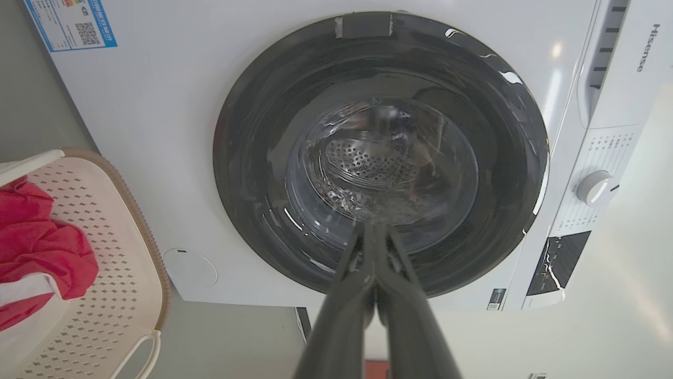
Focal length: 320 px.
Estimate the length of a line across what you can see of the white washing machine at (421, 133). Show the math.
Physical size ≈ 82.7 cm
Opposite edges: (91, 133), (637, 133)
Size in the image = 637 − 91 = 546 px
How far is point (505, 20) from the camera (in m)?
0.373
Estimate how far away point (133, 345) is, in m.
0.423
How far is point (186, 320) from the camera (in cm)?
74.1
